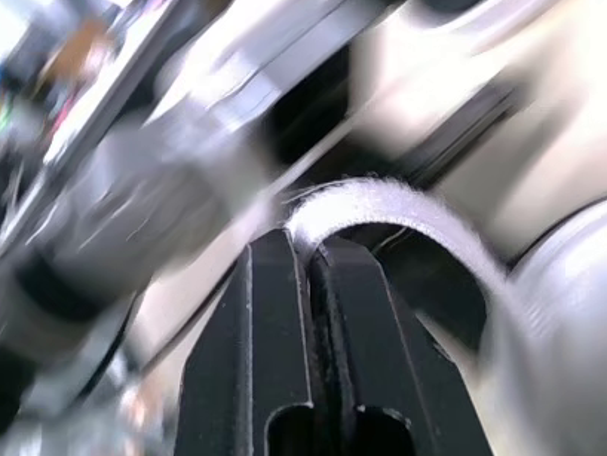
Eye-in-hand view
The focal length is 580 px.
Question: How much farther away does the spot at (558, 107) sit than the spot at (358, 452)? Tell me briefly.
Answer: I'd say 0.174 m.

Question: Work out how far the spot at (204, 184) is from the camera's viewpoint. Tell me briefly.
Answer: About 0.211 m.

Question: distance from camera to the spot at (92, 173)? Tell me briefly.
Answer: Its depth is about 0.213 m.

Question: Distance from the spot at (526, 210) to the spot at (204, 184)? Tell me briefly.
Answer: Around 0.119 m.

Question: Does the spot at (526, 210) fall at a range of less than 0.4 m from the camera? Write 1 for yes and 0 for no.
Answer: 1

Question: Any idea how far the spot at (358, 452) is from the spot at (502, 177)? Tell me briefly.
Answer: Around 0.193 m.

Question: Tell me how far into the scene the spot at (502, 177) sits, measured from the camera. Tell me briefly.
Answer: The camera is 0.236 m from the spot at (502, 177).

